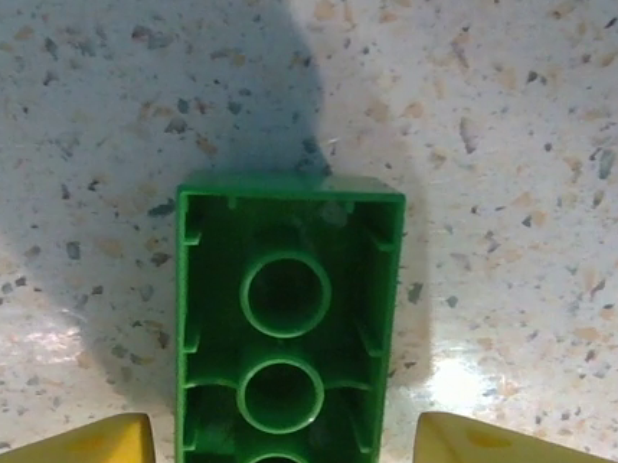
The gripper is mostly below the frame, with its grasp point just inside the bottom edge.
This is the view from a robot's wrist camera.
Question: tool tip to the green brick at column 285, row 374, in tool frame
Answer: 0.0cm right / 1.0cm up / 0.5cm forward.

